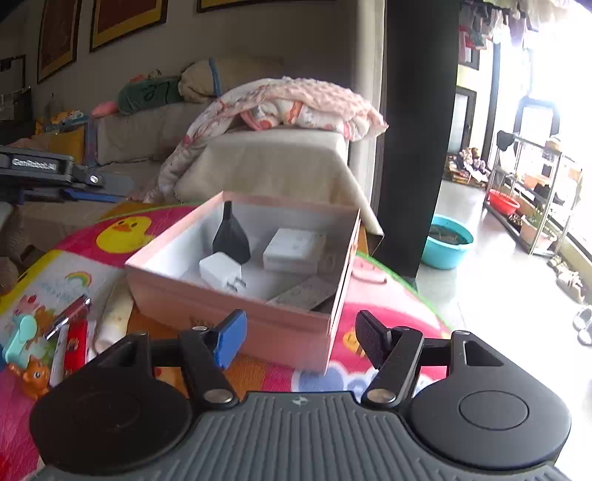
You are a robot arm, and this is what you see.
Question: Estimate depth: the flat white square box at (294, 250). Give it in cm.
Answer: 32.8 centimetres or so.

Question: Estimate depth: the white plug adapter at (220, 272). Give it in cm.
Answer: 29.8 centimetres or so.

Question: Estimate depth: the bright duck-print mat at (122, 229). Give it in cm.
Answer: 41.2 centimetres or so.

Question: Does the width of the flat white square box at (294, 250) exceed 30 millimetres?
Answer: yes

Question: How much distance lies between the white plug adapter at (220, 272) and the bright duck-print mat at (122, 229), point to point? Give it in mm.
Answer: Around 256 millimetres.

